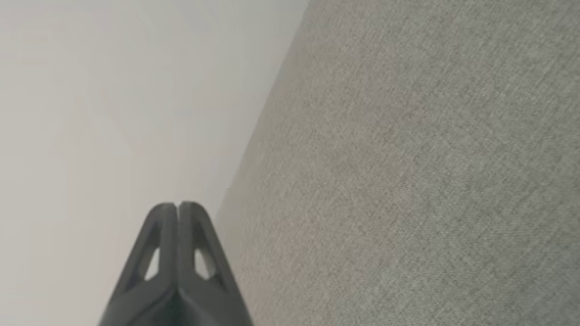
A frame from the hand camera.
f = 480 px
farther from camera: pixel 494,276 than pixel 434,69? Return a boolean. false
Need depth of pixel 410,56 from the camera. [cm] 24.0 cm
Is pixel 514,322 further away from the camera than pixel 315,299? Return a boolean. false
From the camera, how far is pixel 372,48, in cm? 27.0 cm
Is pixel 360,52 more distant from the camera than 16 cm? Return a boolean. true
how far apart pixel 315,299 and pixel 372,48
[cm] 13.8 cm
